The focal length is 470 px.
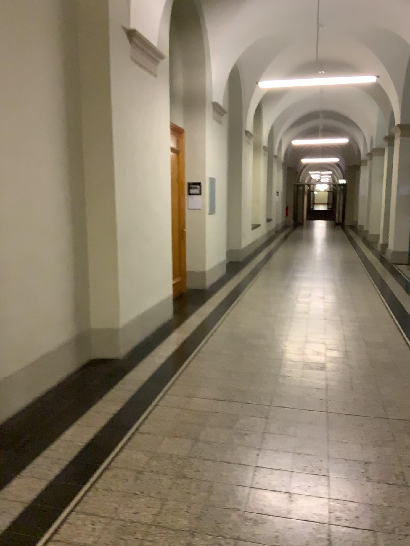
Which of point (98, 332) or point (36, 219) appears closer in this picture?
point (36, 219)

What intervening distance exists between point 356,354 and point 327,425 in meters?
1.47

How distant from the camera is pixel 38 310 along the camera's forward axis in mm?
3589

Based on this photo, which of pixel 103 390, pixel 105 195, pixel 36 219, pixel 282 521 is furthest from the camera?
pixel 105 195

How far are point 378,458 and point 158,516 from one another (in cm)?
131

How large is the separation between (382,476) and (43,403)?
7.64ft

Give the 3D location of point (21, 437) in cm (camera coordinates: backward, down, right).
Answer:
(-296, 102, -114)

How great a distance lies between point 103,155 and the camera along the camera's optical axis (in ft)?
13.7

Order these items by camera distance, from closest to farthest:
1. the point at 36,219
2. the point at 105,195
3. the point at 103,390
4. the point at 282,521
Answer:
1. the point at 282,521
2. the point at 36,219
3. the point at 103,390
4. the point at 105,195

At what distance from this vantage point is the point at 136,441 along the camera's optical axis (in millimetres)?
2950

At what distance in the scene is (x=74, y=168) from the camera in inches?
160

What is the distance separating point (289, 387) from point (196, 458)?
1.23m

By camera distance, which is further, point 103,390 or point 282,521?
point 103,390

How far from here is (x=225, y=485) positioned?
251cm

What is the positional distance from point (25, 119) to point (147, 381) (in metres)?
2.19

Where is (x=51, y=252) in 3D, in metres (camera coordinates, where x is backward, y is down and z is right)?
(-3.76, -0.16, -1.21)

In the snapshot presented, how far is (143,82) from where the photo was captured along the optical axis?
4.86 meters

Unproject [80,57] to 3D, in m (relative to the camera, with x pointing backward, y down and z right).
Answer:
(-4.01, -1.83, -1.05)

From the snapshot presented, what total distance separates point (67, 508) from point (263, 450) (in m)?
1.15

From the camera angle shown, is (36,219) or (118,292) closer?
(36,219)

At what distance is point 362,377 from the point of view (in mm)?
3951

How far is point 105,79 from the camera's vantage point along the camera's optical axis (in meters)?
4.07

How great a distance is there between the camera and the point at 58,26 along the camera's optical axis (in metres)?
3.71
